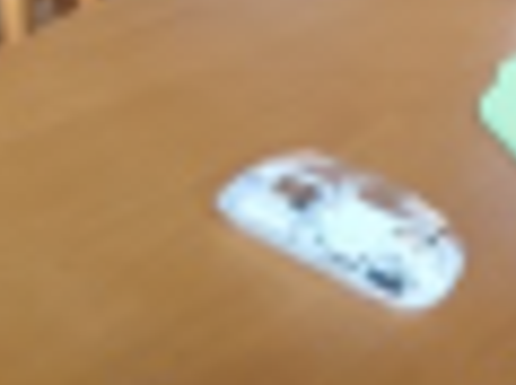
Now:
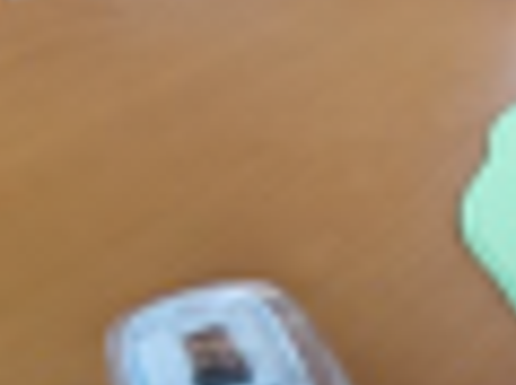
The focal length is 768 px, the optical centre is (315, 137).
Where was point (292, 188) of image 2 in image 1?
[373, 90]
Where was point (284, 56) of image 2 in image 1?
[360, 23]
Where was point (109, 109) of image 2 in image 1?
[246, 45]
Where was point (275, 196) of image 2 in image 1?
[363, 94]
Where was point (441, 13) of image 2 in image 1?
[465, 4]
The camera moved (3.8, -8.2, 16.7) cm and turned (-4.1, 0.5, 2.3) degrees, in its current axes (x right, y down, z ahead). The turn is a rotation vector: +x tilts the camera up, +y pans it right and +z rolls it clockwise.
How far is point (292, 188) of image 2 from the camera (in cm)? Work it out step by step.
Same point in image 1: (373, 90)
Lens distortion: small
Corrected for the turn = (373, 90) rotated by (4.1, -0.5, -2.3) degrees = (364, 32)
Disparity in y = 32 − 188 = -156 px
Pixels from centre = 32 − 137 = -105 px
Depth = (focal length × move down − pixels from centre × move ahead) ÷ disparity = (768 × (-8.2) − (-105) × 16.7) ÷ (-156) = (-6297.6 − (-1753.5)) ÷ (-156) = -4544.1 ÷ (-156) = 29.1 cm
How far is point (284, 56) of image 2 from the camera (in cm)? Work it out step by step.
Same point in image 1: (360, 23)
Lens distortion: small
Corrected for the turn = (360, 23) rotated by (4.1, -0.5, -2.3) degrees = (348, -35)
Disparity in y = -35 − 56 = -91 px
Pixels from centre = -35 − 137 = -172 px
Depth = (focal length × move down − pixels from centre × move ahead) ÷ disparity = (768 × (-8.2) − (-172) × 16.7) ÷ (-91) = (-6297.6 − (-2872.4)) ÷ (-91) = -3425.2 ÷ (-91) = 37.6 cm
